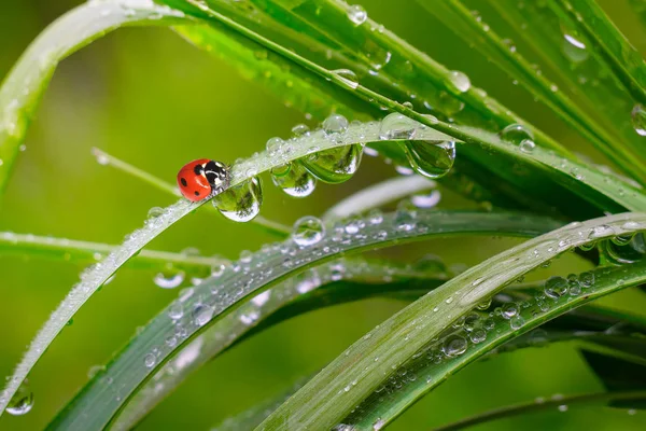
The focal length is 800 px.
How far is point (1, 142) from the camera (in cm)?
8.3
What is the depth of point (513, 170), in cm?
10.6
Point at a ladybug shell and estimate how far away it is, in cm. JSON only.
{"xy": [194, 180], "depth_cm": 10.0}
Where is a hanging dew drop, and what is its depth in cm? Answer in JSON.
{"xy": [334, 163], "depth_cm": 9.4}
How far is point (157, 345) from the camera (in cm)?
9.7
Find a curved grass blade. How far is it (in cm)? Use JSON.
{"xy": [261, 280], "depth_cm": 9.9}
